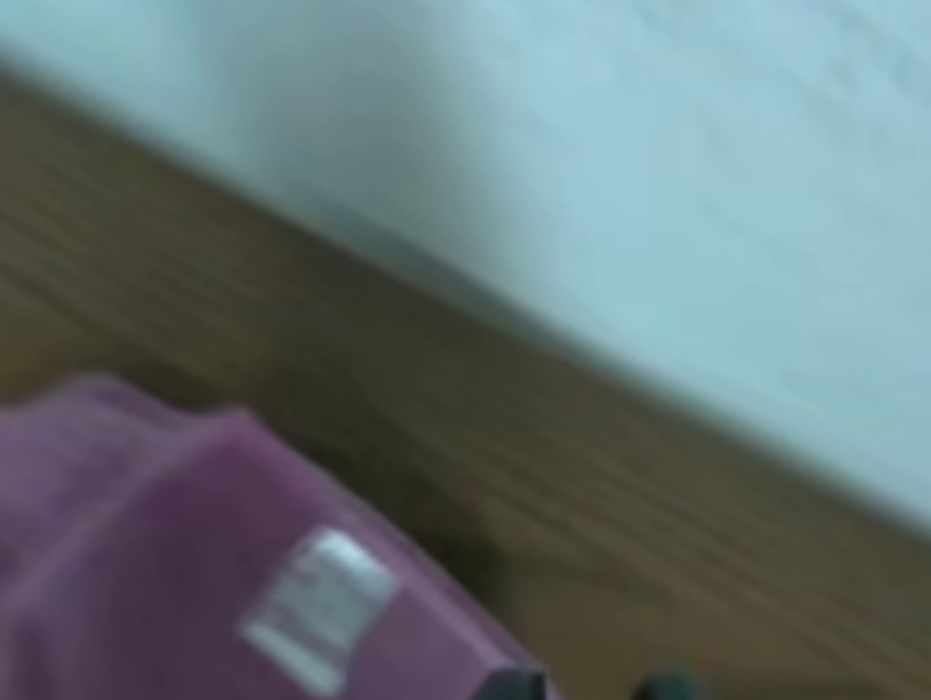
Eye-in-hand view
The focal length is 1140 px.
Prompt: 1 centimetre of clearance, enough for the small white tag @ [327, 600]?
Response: No.

